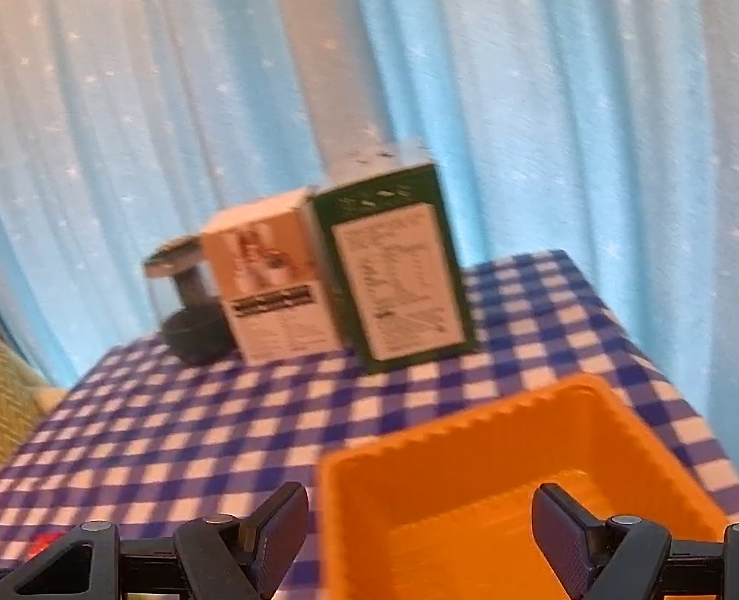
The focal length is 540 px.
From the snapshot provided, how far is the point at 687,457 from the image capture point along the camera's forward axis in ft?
1.149

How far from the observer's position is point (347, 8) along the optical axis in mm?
703

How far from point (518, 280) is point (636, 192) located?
9.90 inches

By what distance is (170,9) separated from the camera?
32.54 inches

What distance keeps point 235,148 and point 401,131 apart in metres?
0.302

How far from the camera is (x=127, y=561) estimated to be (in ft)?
0.259

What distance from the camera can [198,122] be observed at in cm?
91.8

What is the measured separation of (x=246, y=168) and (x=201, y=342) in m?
0.356

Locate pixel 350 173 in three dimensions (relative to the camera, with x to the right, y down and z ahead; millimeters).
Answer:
(-22, -136, 582)

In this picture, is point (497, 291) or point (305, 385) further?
point (497, 291)

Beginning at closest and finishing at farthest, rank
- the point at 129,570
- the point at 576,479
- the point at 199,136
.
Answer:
the point at 129,570 → the point at 576,479 → the point at 199,136

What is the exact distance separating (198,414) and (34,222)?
3.185 feet

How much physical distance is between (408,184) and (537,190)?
0.329m

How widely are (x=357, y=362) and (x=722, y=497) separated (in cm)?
41.2

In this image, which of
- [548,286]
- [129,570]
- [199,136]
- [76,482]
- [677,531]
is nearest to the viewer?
[129,570]

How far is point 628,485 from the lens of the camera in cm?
31.3

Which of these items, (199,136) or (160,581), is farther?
(199,136)

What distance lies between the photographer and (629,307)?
840 mm

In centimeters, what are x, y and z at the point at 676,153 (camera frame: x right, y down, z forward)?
(42.7, -21.9, 68.2)

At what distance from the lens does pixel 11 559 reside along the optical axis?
1.487ft

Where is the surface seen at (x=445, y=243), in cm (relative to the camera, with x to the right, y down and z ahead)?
(7.3, -5.5, 53.3)

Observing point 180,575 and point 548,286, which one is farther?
point 548,286

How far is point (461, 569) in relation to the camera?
33.1 cm
